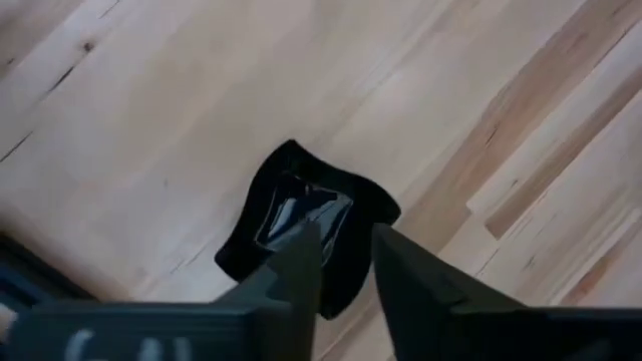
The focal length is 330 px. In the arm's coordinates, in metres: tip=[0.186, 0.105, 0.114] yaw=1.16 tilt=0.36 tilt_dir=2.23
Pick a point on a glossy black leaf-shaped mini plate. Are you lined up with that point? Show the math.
Glossy black leaf-shaped mini plate: at (304, 192)
Where the gripper would land: (315, 210)
Error right in the picture ≈ -0.006 m
Error up in the picture ≈ 0.012 m
Picture right, in the arm's axes = (cos(yaw), sin(yaw)) = (cos(1.16), sin(1.16)) = (0.399, 0.917)
Picture up, in the arm's axes = (-sin(yaw), cos(yaw)) = (-0.917, 0.399)
Move = error right × picture right + error up × picture up = -0.006 × (0.399, 0.917) + 0.012 × (-0.917, 0.399) = (-0.013, -0.001) m
New position = tip + move = (0.186, 0.105) + (-0.013, -0.001) = (0.173, 0.104) m
Length of the move = √((-0.013)² + (-0.001)²) = 0.013 m
Lined up (within 0.02 m)? 0.013 < 0.02, so yes
